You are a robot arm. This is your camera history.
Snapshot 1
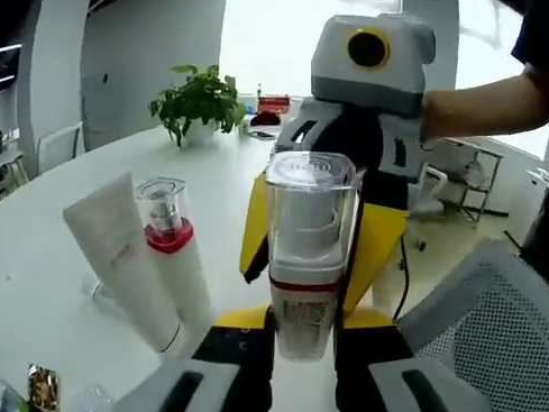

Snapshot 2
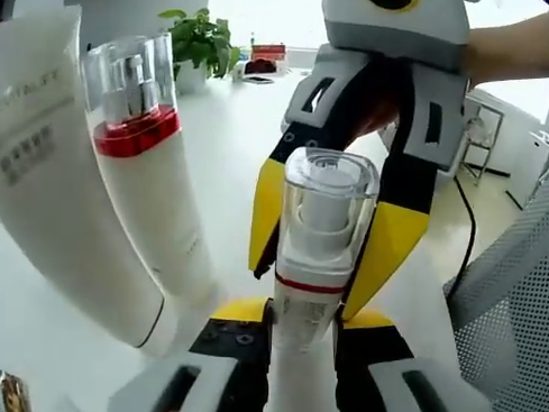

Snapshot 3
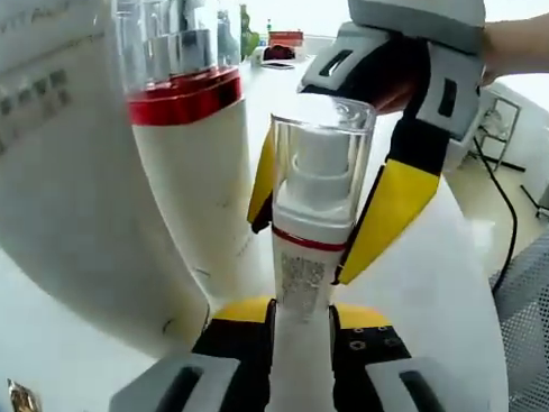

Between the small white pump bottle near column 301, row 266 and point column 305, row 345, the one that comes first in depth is the small white pump bottle near column 301, row 266.
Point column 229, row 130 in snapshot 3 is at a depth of 3 in.
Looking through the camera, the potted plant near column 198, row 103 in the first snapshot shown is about 31 in away.
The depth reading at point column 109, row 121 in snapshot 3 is 2 in.
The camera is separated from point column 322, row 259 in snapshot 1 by 3 in.
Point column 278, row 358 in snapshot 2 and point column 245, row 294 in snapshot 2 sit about 2 in from each other.
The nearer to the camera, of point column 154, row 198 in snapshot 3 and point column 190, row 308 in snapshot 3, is point column 154, row 198 in snapshot 3.
